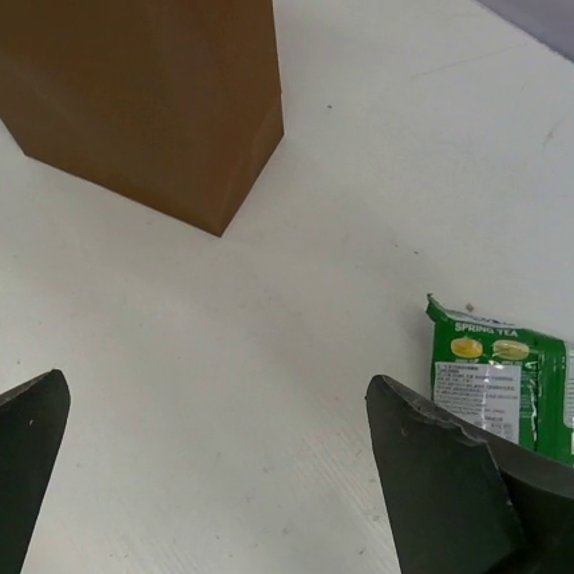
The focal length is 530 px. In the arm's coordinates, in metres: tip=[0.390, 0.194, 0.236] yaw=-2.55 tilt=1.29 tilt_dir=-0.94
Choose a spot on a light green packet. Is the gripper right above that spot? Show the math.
Light green packet: at (566, 400)
Going straight down, the gripper lands at: (270, 481)
Error right in the image ~ 0.166 m
Error up in the image ~ 0.033 m
Image right, in the arm's axes = (cos(yaw), sin(yaw)) = (cos(-2.55), sin(-2.55)) = (-0.830, -0.558)
Image up, in the arm's axes = (-sin(yaw), cos(yaw)) = (0.558, -0.830)
Move = error right * image right + error up * image up = 0.166 * (-0.830, -0.558) + 0.033 * (0.558, -0.830) = (-0.119, -0.120) m
Goal = tip + move = (0.390, 0.194) + (-0.119, -0.120) = (0.271, 0.074) m
Distance to move = sqrt((-0.119)**2 + (-0.120)**2) = 0.169 m
Lined up (within 0.02 m)? 0.169 >= 0.02, so no
